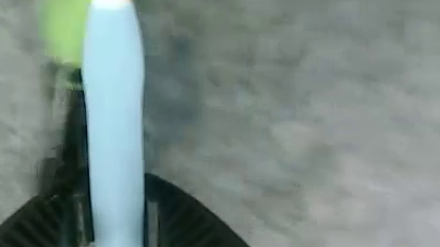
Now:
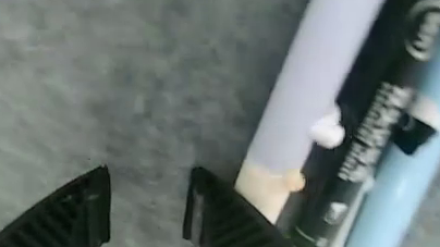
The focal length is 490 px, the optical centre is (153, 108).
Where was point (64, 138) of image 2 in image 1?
out of view
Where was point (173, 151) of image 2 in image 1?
hidden
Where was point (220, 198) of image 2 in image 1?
on the gripper
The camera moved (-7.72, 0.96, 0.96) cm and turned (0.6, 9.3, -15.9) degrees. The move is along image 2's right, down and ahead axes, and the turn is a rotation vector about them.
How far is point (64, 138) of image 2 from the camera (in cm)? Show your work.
Same point in image 1: out of view, so can't triangulate
Depth ≈ 12.0 cm
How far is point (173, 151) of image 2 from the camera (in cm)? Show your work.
Same point in image 1: hidden, so can't triangulate
Depth ≈ 12.0 cm
